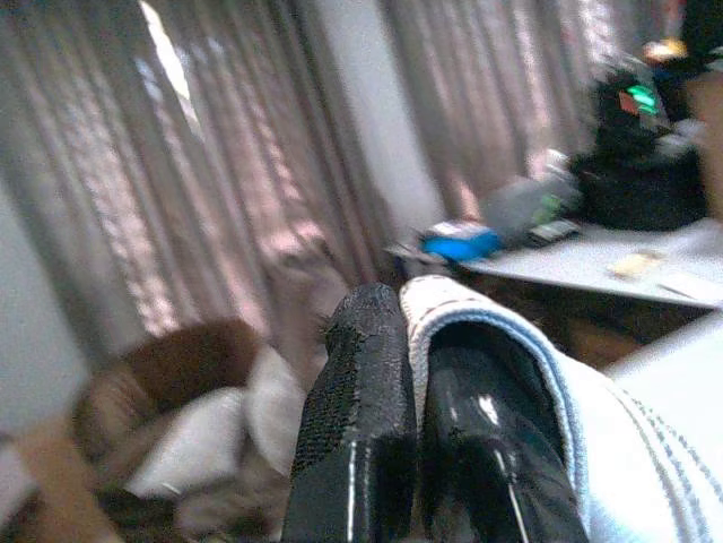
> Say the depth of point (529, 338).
7.2 centimetres
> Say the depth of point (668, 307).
82.8 centimetres
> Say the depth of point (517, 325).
7.3 centimetres
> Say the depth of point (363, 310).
7.9 centimetres
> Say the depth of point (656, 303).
84.1 centimetres
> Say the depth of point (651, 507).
7.9 centimetres
